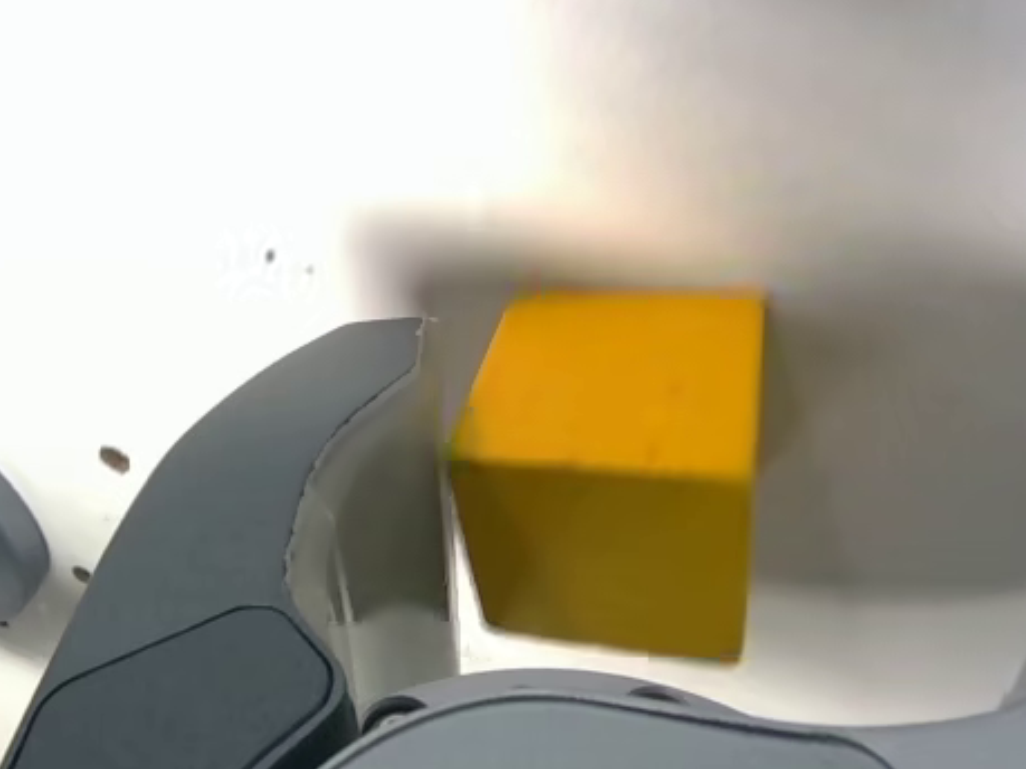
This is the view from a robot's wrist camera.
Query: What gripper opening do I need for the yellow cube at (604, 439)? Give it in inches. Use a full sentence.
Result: A gripper closing on the yellow cube at (604, 439) needs an opening of about 1.5 inches.
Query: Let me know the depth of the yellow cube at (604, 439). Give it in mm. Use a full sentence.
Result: From the viewpoint of this photo, the yellow cube at (604, 439) is 113 millimeters away.
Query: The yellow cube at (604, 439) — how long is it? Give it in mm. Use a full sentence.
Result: Judging from the image, the yellow cube at (604, 439) is about 53 millimeters long.
